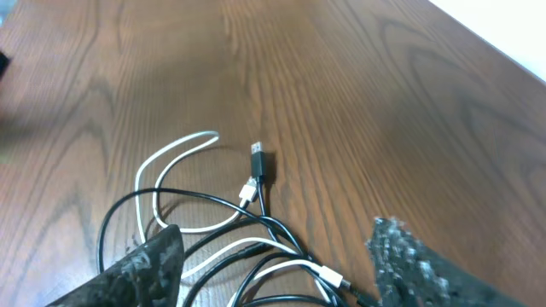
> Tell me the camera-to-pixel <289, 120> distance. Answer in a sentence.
The camera sees pixel <289, 120> at a depth of 0.339m.
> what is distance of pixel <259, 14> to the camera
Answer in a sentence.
The camera is separated from pixel <259, 14> by 0.500m.
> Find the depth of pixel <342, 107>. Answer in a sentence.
The camera is separated from pixel <342, 107> by 0.344m.
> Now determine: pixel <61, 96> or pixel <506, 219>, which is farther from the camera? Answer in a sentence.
Between pixel <506, 219> and pixel <61, 96>, the one that lies farther from the camera is pixel <61, 96>.
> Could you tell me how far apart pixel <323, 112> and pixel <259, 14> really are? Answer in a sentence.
The 3D distance between pixel <323, 112> and pixel <259, 14> comes to 0.270m.
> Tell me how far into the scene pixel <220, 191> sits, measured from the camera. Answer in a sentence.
The range from the camera to pixel <220, 191> is 0.290m.
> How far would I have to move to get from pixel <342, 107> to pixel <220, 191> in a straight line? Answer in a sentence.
Pixel <342, 107> and pixel <220, 191> are 0.180m apart.
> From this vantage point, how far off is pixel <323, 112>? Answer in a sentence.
The depth of pixel <323, 112> is 0.341m.
